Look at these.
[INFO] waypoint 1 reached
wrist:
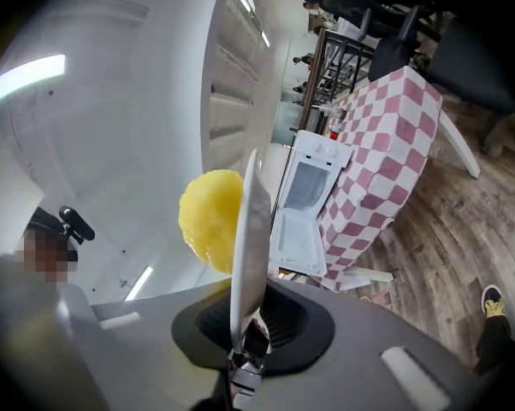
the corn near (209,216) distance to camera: 0.08 m
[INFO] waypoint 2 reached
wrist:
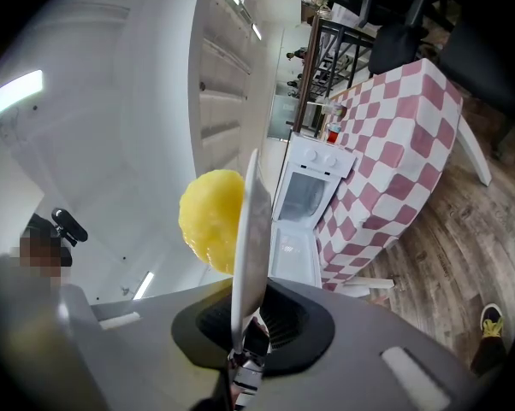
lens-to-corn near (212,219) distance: 0.08 m
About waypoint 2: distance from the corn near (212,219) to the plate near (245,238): 0.03 m
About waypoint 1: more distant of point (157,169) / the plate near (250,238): point (157,169)
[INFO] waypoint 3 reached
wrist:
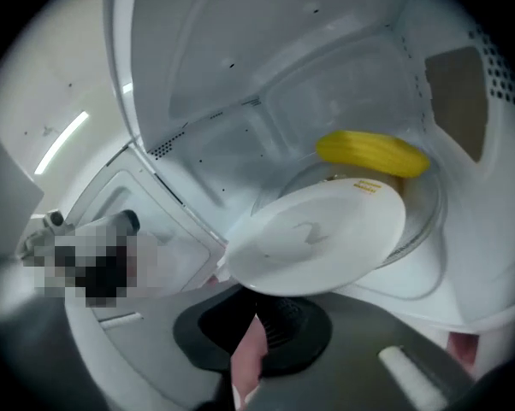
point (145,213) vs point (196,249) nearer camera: point (145,213)
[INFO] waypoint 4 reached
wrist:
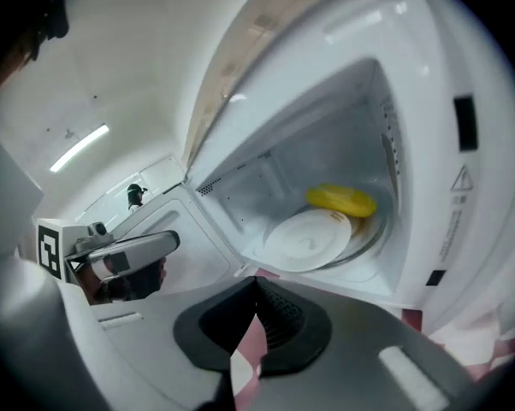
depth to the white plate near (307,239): 0.22 m
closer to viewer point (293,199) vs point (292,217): point (292,217)
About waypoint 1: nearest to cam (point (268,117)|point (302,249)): point (302,249)
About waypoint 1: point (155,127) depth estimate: 1.51 m
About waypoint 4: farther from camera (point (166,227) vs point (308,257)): point (166,227)
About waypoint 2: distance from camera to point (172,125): 1.30 m
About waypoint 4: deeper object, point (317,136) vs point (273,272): point (317,136)
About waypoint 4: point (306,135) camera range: 0.29 m
